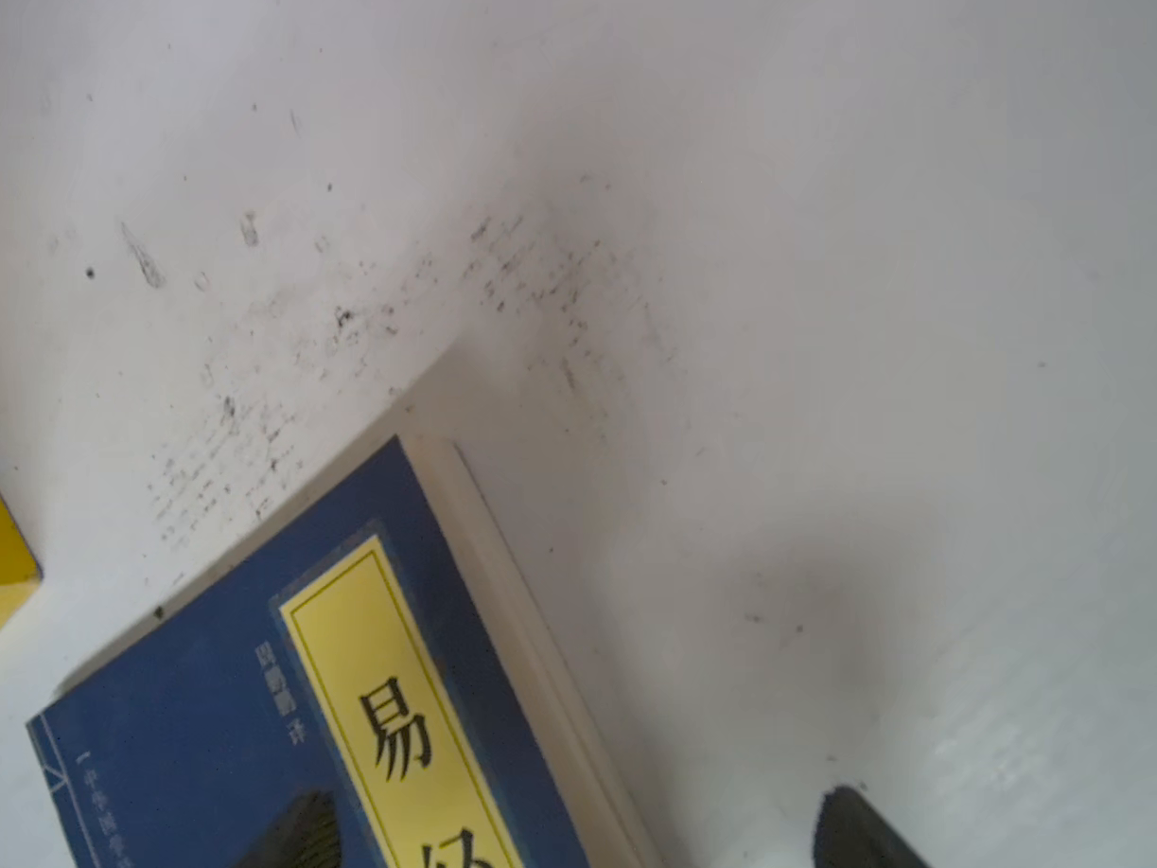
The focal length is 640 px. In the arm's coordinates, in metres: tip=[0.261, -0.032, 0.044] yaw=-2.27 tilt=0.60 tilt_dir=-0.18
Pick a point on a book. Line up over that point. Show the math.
Book: pixel (359, 667)
Going straight down, the gripper lands at: (627, 736)
Offset right in the image ~ -0.050 m
Offset up in the image ~ 0.013 m
Image right, in the arm's axes = (cos(yaw), sin(yaw)) = (cos(-2.27), sin(-2.27)) = (-0.644, -0.765)
Image up, in the arm's axes = (-sin(yaw), cos(yaw)) = (0.765, -0.644)
Move = offset right * image right + offset up * image up = -0.050 * (-0.644, -0.765) + 0.013 * (0.765, -0.644) = (0.042, 0.030) m
Target = tip + move = (0.261, -0.032) + (0.042, 0.030) = (0.303, -0.002) m
Length of the move = sqrt(0.042**2 + 0.030**2) = 0.052 m
Lined up to begin with (within 0.02 m)? 0.052 >= 0.02, so no
